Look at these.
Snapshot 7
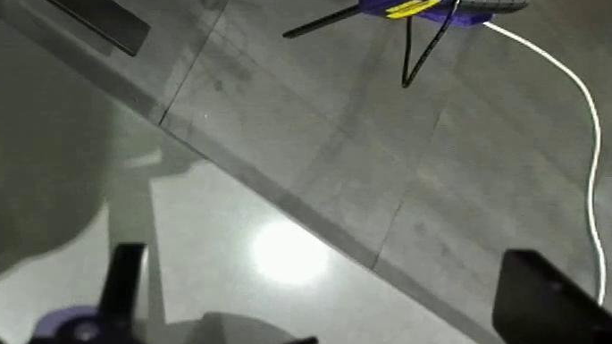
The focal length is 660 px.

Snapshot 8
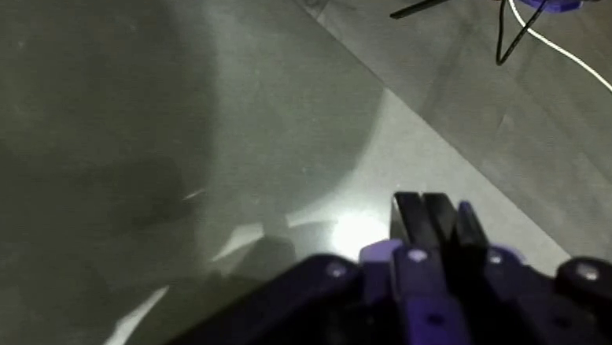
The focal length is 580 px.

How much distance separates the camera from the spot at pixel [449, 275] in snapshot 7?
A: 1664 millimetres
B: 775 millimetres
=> A
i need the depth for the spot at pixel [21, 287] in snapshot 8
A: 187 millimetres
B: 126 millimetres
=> A
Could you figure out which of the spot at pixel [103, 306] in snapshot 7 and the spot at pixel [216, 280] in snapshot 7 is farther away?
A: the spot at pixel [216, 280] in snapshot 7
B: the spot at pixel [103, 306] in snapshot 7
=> A
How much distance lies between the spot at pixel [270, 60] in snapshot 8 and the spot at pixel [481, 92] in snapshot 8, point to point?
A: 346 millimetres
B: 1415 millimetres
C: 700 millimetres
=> B
